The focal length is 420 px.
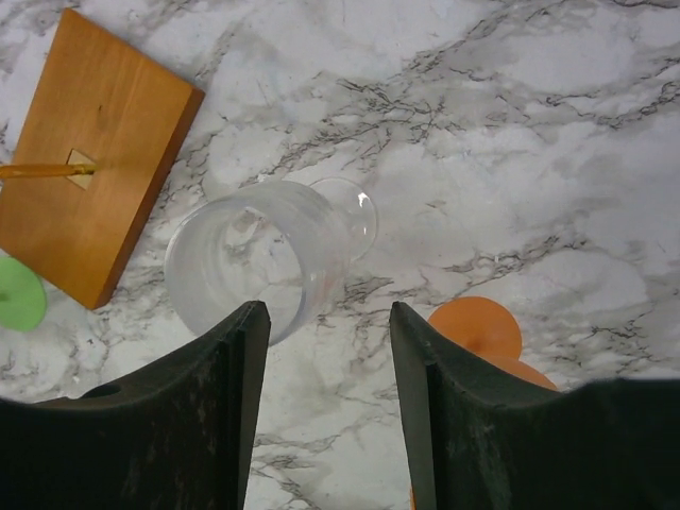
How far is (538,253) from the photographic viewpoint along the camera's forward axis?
0.30 metres

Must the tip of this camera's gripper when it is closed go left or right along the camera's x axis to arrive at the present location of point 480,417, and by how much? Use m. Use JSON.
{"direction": "right", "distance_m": 0.022}

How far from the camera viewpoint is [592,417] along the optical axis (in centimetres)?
3.3

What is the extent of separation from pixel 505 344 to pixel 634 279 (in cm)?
10.1

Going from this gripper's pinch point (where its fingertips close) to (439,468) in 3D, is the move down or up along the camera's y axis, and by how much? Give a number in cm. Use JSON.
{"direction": "down", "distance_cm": 1.8}

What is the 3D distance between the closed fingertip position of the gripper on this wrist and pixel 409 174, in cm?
18.7

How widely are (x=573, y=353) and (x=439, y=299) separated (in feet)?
0.35

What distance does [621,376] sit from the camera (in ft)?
1.01

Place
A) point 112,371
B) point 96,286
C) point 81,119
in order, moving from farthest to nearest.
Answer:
1. point 112,371
2. point 96,286
3. point 81,119

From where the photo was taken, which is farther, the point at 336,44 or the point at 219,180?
the point at 219,180

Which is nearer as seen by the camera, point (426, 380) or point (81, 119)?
point (426, 380)

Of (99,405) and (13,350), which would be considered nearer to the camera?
(99,405)

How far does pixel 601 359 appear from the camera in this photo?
0.31 meters

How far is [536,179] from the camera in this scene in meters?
0.29

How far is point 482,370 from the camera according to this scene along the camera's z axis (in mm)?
84

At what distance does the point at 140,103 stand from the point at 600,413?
358 mm

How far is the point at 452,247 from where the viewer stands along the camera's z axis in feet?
1.03

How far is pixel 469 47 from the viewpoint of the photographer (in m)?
0.28

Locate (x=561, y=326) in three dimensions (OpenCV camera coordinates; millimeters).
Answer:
(163, 51, 309)

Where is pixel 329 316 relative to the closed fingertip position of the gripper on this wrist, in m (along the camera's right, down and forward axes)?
(-0.005, 0.028, 0.193)

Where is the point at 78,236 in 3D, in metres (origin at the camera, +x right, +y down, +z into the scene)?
(-0.225, -0.018, 0.349)

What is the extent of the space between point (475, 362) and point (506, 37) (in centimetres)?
27.0

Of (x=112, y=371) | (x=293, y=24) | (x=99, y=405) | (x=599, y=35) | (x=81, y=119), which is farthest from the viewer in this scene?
(x=112, y=371)

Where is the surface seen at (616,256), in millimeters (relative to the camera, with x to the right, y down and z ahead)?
(194, -1, 293)

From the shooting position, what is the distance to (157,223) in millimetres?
355

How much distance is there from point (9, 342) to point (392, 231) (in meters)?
0.40

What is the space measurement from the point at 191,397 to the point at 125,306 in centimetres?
34.6
